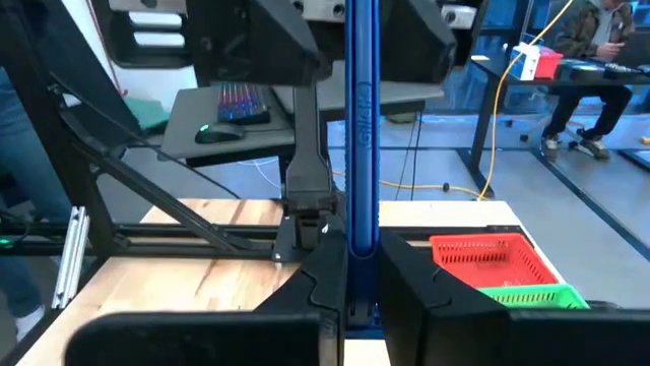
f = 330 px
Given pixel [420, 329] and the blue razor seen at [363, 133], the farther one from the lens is the blue razor seen at [363, 133].
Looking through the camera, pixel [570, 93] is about 2.4 m away.
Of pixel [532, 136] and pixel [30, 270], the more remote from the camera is pixel [532, 136].
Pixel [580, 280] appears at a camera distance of 1.6 m.
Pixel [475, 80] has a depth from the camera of 3.3 m.
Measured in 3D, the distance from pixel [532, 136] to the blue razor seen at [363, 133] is 3.4 m.
